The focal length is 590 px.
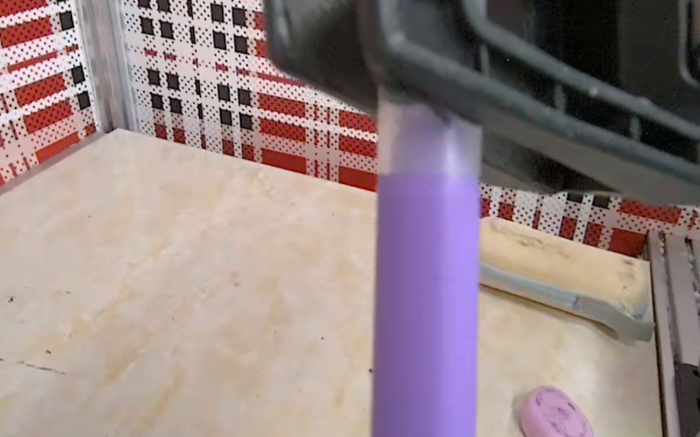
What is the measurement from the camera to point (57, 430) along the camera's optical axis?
456 mm

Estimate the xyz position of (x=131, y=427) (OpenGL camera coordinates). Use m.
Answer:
(-0.153, -0.138, -0.457)

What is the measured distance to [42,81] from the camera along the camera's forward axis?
77.4 centimetres

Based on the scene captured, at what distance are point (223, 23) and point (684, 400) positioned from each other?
2.104 ft

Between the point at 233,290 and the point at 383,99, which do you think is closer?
the point at 383,99

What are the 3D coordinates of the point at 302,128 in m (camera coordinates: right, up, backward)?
(-0.058, 0.115, -0.789)

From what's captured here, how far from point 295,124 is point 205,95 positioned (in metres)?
0.135

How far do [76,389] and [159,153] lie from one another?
1.200 ft

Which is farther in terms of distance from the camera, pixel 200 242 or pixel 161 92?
pixel 161 92

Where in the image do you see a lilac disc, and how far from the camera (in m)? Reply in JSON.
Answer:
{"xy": [557, 430], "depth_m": 0.418}

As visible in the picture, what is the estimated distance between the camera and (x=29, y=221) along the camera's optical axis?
25.93 inches

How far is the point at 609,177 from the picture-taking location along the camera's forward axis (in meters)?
0.091

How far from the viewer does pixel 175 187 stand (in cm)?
72.0

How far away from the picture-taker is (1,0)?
0.697m

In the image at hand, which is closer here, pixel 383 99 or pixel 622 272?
pixel 383 99

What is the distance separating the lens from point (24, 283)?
0.581 meters

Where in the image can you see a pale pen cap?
(430,146)

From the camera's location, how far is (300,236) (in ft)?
2.114
